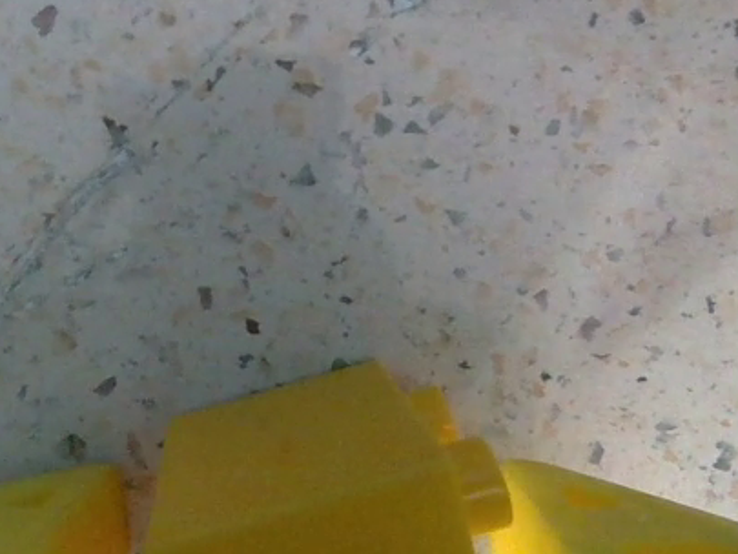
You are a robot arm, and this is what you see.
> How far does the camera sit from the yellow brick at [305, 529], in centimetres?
6.7 centimetres
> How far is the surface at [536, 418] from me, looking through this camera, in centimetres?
10.2 centimetres
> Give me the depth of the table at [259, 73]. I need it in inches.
3.4 inches
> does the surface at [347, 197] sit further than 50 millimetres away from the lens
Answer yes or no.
Yes
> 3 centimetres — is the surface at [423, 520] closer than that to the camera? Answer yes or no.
No
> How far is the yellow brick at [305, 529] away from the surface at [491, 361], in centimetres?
4.1 centimetres
